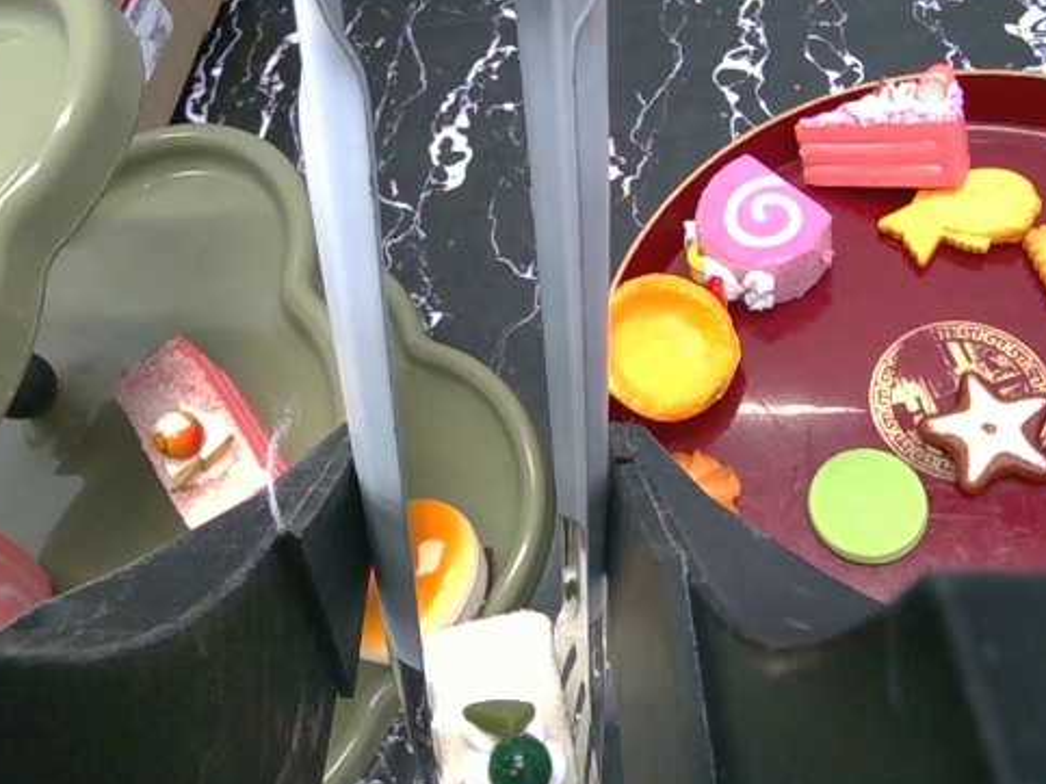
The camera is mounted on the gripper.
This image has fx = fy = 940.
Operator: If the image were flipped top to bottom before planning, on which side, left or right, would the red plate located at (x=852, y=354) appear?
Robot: Right.
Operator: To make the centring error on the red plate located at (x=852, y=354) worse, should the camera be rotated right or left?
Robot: Left.
